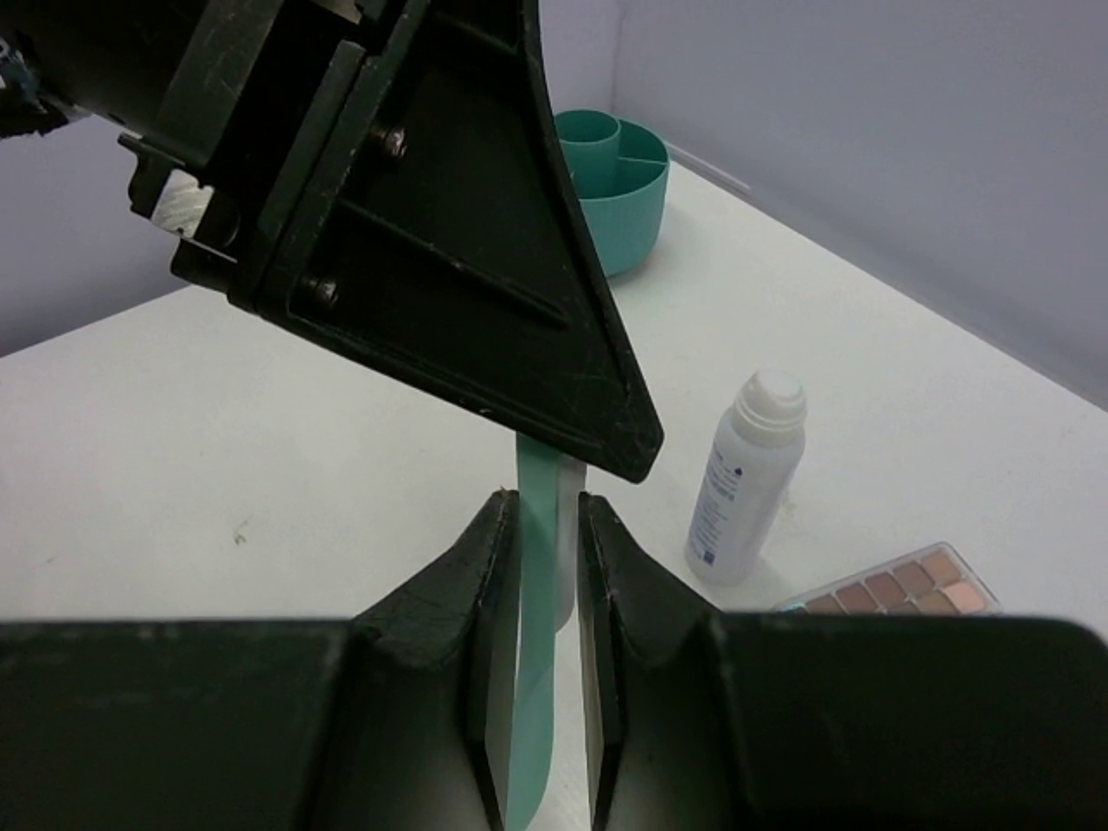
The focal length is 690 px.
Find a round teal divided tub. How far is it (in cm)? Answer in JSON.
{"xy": [617, 160], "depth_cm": 56.5}
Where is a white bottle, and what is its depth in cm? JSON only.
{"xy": [759, 437], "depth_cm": 31.8}
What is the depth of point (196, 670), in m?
0.032
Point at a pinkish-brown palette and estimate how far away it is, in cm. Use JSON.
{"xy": [928, 580], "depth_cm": 41.0}
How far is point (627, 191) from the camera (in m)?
0.582
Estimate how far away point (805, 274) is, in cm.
61.8
